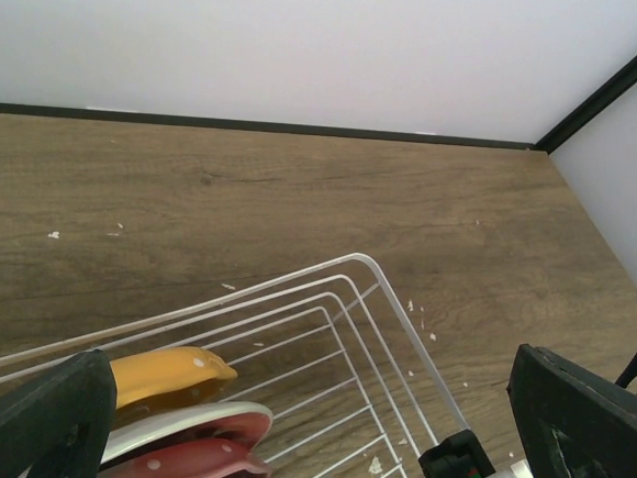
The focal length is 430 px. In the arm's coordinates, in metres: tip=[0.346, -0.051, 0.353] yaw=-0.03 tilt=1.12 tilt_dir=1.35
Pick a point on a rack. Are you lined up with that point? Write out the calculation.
Rack: at (309, 337)
Going straight down, the gripper lands at: (199, 469)
Offset right in the image ≈ 0.125 m
Offset up in the image ≈ 0.152 m
Image right, in the arm's axes = (cos(yaw), sin(yaw)) = (cos(-0.03), sin(-0.03)) = (1.000, -0.030)
Image up, in the arm's axes = (-sin(yaw), cos(yaw)) = (0.030, 1.000)
Move = offset right * image right + offset up * image up = 0.125 * (1.000, -0.030) + 0.152 * (0.030, 1.000) = (0.130, 0.148) m
Target = tip + move = (0.346, -0.051) + (0.130, 0.148) = (0.476, 0.097) m
Distance to move = sqrt(0.130^2 + 0.148^2) = 0.197 m
Lined up (within 0.02 m)? 0.197 >= 0.02, so no
